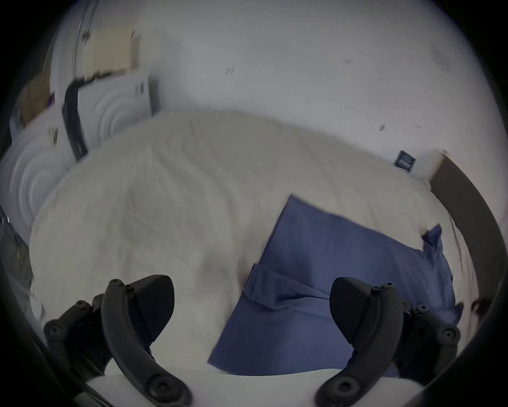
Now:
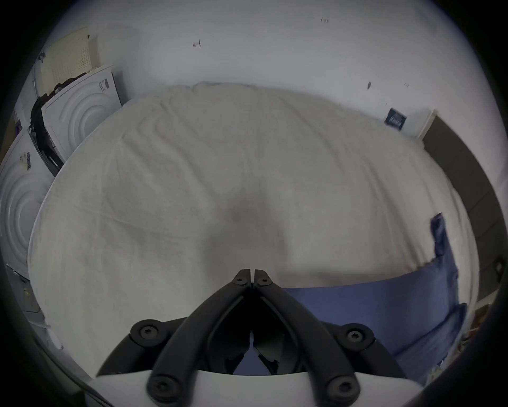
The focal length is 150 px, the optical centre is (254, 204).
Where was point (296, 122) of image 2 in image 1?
[309, 161]
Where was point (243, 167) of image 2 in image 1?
[257, 197]
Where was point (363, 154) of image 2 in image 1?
[367, 195]
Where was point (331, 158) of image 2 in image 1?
[335, 197]
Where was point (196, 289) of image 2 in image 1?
[201, 291]
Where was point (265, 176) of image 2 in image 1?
[275, 207]
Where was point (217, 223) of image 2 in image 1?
[229, 240]
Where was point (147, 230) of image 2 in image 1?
[165, 235]
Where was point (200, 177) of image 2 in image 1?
[219, 199]
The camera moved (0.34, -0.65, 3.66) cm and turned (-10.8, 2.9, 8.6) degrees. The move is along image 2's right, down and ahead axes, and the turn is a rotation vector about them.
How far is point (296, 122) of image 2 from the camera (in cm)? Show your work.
In image 1: (309, 161)
Lens distortion: too large to triangulate
Estimated depth ≈ 36.8 cm
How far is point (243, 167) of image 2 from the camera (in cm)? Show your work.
In image 1: (257, 197)
Lens distortion: small
With the camera's turn undone = (257, 197) rotated by (10.8, -2.9, -8.6) degrees = (246, 168)
Shift in x = 246 - 243 = 3 px, too small to triangulate
Estimated depth ≈ 24.4 cm
